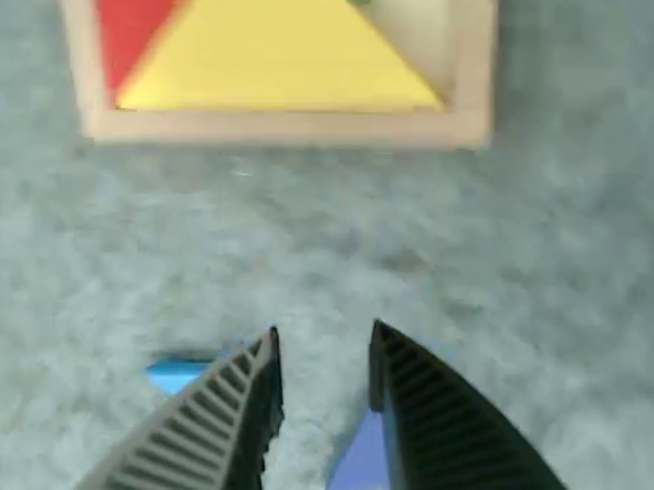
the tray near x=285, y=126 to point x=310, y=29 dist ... 28 millimetres
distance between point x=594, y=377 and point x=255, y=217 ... 121 millimetres
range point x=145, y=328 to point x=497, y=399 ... 127 millimetres
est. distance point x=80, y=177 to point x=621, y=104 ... 172 millimetres
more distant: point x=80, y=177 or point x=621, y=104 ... point x=80, y=177
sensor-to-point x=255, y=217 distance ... 199 millimetres
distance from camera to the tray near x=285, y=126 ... 178 millimetres
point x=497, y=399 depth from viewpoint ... 198 millimetres
